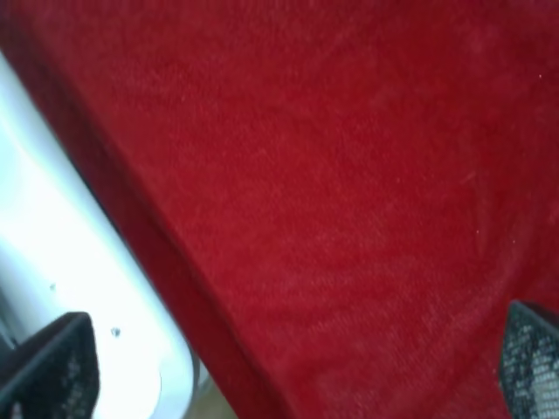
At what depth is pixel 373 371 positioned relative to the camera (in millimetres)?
307

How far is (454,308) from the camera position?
1.014 feet

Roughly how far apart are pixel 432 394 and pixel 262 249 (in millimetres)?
127

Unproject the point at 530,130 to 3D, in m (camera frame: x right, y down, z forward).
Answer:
(0.148, -0.047, 0.319)

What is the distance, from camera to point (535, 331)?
0.323ft

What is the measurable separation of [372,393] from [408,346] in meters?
0.033

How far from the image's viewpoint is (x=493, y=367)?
0.305 metres

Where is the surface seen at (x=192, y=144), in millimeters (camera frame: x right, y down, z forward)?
(-54, -40, 323)

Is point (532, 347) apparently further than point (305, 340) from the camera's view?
No

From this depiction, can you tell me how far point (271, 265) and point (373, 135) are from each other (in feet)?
0.326

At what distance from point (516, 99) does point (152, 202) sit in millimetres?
227

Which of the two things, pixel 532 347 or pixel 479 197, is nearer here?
pixel 532 347

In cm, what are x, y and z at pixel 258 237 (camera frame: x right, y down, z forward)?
(-1.4, 1.7, 31.7)

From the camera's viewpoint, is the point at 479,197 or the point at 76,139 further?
the point at 76,139

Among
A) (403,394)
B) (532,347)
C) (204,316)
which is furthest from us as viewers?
(204,316)

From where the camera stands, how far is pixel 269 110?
0.324 m

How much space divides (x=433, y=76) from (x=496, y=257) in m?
0.114

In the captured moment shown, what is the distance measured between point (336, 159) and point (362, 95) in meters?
0.042

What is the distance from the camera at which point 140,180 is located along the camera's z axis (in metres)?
0.324

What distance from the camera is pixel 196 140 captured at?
323 mm

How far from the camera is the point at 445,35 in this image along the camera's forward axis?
32.6cm

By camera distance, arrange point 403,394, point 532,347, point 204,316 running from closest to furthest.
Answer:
point 532,347
point 403,394
point 204,316

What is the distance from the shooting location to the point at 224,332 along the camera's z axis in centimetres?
32.2
